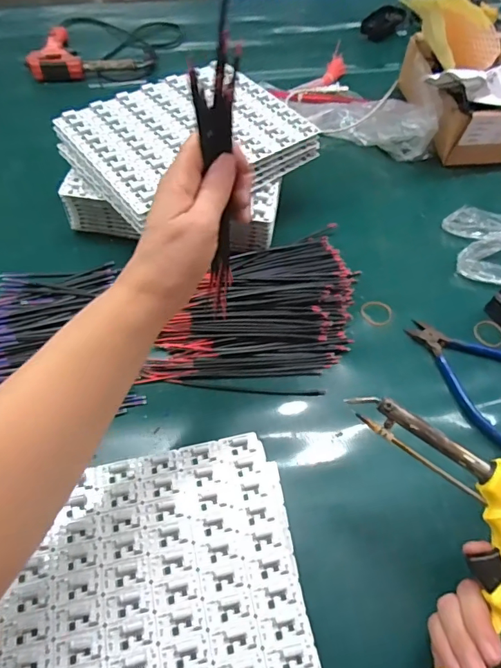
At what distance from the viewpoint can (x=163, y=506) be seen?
38.4 cm

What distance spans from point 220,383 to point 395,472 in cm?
18.4

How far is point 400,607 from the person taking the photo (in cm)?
37.5

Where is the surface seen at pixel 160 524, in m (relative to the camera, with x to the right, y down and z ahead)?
(-0.071, 0.150, 0.375)

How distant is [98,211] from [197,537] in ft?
1.283

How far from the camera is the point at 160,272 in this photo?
29.8cm

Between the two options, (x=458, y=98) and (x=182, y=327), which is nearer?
(x=182, y=327)

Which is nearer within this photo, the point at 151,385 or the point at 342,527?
the point at 342,527

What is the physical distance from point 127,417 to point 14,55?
0.765 metres

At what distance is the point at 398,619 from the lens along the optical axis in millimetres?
370

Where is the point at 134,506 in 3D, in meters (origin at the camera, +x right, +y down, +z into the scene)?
(-0.093, 0.139, 0.384)

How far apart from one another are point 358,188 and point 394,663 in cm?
54.3

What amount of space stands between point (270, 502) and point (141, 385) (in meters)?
0.174

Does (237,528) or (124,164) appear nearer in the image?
(237,528)

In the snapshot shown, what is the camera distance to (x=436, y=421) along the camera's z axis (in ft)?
1.527

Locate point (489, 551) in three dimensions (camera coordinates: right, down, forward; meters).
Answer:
(0.161, 0.147, 0.323)

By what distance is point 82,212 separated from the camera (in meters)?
0.573

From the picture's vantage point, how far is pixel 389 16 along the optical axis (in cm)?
96.7

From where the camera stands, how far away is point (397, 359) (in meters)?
0.497

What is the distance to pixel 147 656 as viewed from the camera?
32.6 centimetres

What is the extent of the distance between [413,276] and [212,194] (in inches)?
15.29

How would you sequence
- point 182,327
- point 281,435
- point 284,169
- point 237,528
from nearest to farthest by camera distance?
point 237,528 < point 281,435 < point 182,327 < point 284,169

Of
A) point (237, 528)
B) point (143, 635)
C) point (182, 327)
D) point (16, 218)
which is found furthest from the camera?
point (16, 218)
